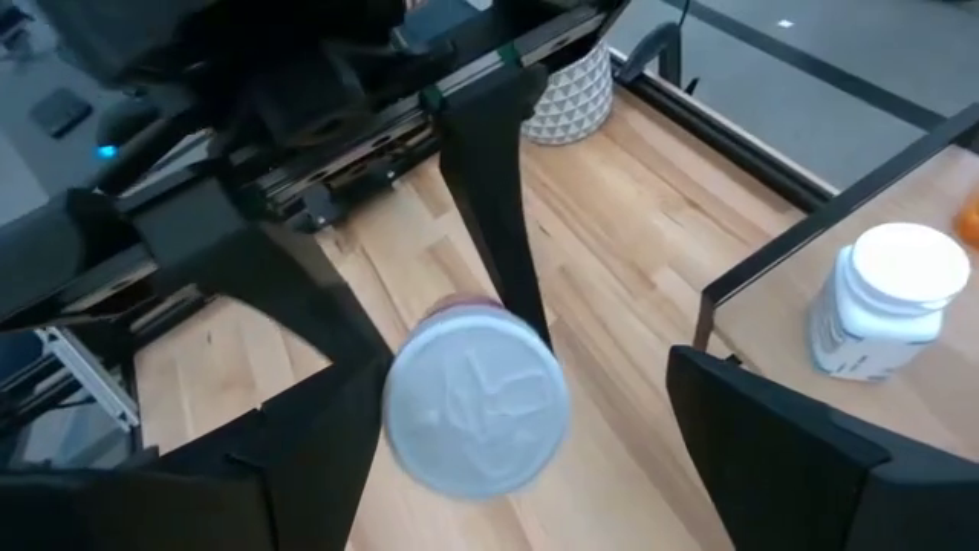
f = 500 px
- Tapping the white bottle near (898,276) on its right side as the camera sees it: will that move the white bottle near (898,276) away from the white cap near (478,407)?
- No
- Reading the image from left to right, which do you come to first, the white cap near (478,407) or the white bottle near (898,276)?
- The white cap
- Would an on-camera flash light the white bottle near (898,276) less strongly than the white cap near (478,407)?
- Yes
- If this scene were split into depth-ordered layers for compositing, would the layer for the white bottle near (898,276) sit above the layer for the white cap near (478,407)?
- No
